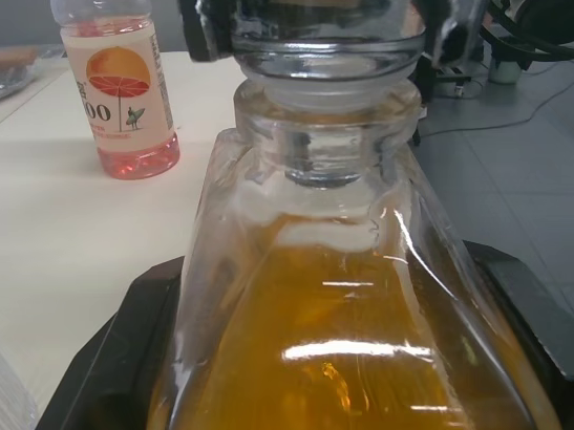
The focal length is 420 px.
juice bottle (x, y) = (123, 86)
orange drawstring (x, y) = Orange drawstring not found.
